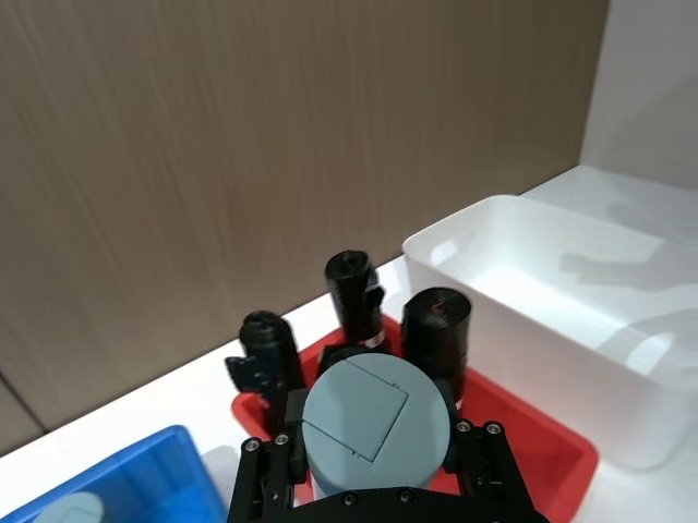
- 100 cm: is the surface at (593, 344) farther than that from the camera?
- nope
- What's farther from the viewpoint: the surface at (155, 464) or the surface at (388, 270)?
- the surface at (388, 270)
- In three-dimensional space, how far apart are the surface at (388, 270) and the surface at (155, 464)?
- 40.1 cm
